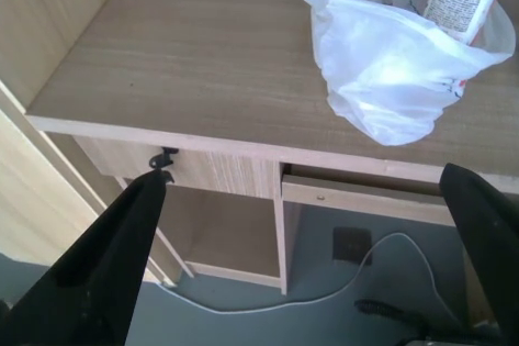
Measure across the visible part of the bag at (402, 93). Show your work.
Physical size ≈ 12.5 cm
Endpoints: (398, 144), (411, 11)
Size in pixels = √((411 - 398)² + (144 - 11)²) = 134 px
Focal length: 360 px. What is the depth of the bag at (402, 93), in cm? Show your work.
Depth = focal length · physical size / size in pixels = 360 · 12.5 / 134 = 33.6 cm
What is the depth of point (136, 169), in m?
0.528
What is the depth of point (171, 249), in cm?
86.9
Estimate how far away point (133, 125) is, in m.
0.423
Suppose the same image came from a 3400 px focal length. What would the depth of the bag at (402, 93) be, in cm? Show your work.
Depth = focal length · physical size / size in pixels = 3400 · 12.5 / 134 = 317.2 cm
